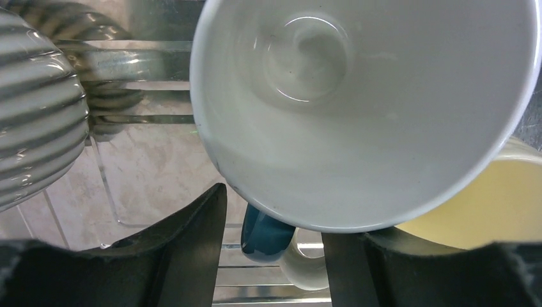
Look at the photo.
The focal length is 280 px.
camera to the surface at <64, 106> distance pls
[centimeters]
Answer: 12.8 cm
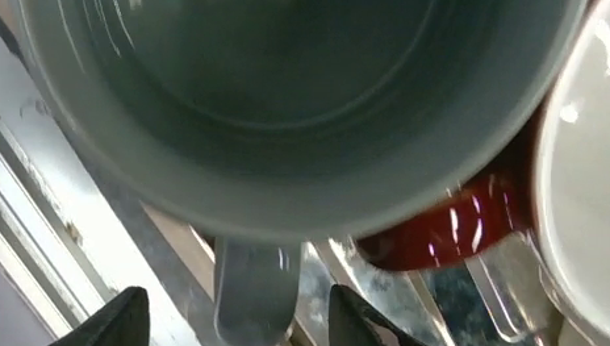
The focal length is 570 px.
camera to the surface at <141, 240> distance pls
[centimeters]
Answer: 19.7 cm
